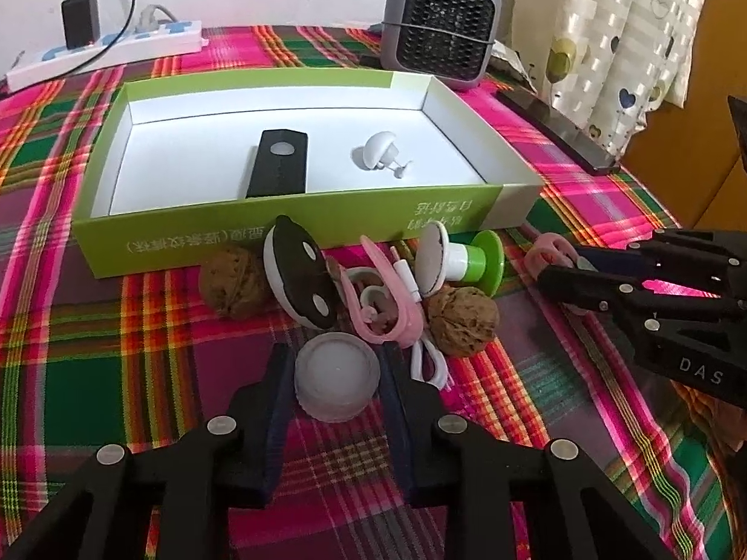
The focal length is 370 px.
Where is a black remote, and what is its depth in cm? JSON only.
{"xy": [278, 164], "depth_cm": 18.3}
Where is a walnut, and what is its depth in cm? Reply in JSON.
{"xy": [236, 282], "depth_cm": 13.2}
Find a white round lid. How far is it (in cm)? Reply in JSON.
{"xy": [335, 378], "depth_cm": 11.5}
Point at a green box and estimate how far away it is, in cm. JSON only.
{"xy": [182, 236], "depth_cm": 14.4}
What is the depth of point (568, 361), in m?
0.15
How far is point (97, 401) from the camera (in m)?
0.11
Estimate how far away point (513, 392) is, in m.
0.14
